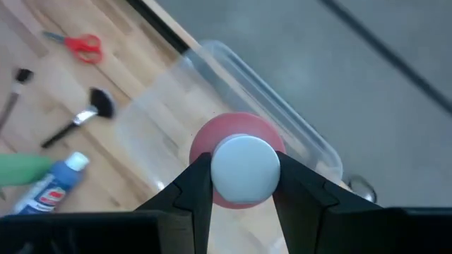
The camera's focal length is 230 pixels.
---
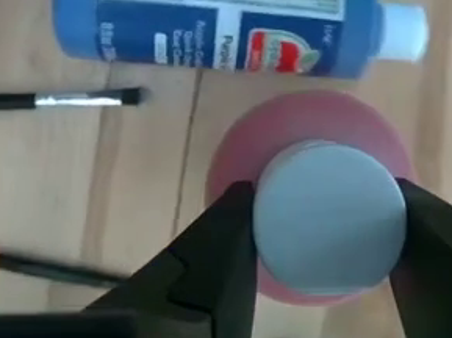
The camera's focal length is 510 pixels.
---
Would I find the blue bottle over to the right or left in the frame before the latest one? left
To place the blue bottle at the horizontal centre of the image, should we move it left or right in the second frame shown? right
